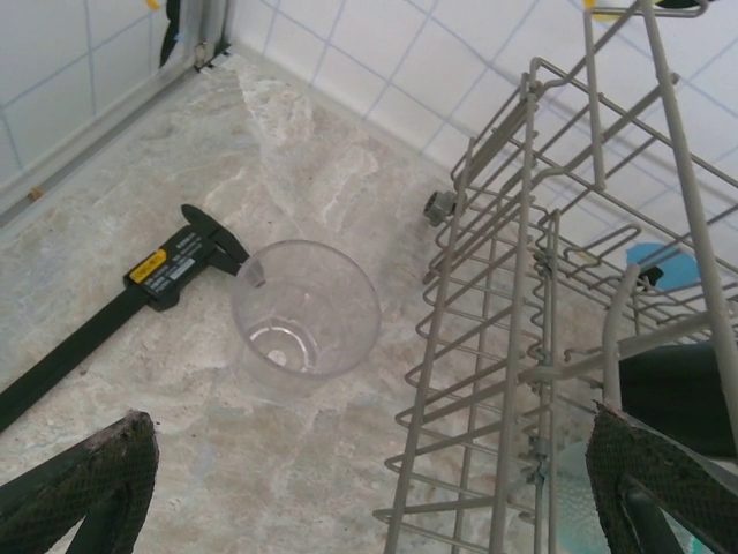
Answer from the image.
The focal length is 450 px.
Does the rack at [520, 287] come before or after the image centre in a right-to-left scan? before
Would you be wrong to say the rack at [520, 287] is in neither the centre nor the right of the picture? yes
